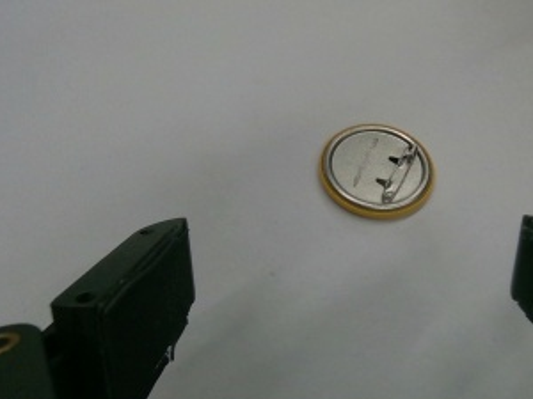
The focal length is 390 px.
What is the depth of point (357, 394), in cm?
11.0
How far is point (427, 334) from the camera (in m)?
0.120
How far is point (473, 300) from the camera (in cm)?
12.5
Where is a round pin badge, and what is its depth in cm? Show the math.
Pixel: (377, 172)
Edge pixels: (324, 154), (430, 189)
Size in pixels = √((430 − 324)² + (189 − 154)²) = 112 px
Actual size ≈ 4.3 cm
Distance = focal length × actual size ÷ size in pixels = 390 × 4.3 ÷ 112 = 15.0 cm
